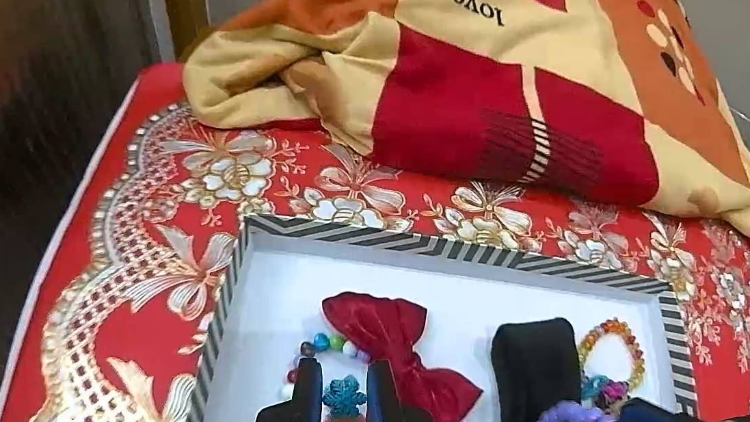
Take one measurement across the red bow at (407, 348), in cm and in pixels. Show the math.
True span: about 9.6 cm
Endpoints: (355, 293), (467, 412)
Span in the image = sqrt((467 - 355)^2 + (412 - 293)^2) = 163 px
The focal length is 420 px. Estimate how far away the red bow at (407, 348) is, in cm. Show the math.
Distance = focal length * true span / span in the image = 420 * 9.6 / 163 = 24.7 cm
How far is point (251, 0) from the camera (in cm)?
57.7
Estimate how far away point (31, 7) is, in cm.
26.8
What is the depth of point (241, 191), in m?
0.307
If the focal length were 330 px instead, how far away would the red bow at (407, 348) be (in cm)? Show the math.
Distance = focal length * true span / span in the image = 330 * 9.6 / 163 = 19.4 cm
